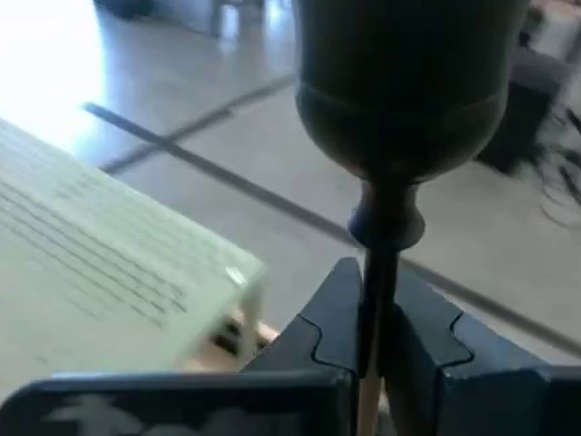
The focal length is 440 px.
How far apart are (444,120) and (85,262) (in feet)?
0.866

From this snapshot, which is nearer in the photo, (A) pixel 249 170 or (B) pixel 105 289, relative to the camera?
(B) pixel 105 289

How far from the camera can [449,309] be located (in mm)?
76

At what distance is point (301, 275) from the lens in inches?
62.55

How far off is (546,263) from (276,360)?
6.822 feet

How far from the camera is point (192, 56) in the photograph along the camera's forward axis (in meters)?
2.886

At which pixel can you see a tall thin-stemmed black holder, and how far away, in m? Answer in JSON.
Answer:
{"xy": [400, 60], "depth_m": 0.062}

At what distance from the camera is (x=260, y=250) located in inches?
65.28

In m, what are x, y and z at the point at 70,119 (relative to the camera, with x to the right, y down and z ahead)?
(-1.013, -0.458, 2.149)

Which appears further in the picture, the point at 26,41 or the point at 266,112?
the point at 26,41

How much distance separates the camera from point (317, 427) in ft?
0.116

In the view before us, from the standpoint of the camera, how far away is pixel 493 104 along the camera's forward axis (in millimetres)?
68

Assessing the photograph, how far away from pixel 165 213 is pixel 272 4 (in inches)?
160.26

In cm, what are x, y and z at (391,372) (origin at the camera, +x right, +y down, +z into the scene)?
(1.9, 3.0, 8.4)

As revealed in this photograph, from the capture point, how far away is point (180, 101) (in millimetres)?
2416

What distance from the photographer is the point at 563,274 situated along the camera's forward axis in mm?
1777

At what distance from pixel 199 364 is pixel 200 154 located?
177.0 cm

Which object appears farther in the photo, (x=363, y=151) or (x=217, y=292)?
(x=217, y=292)
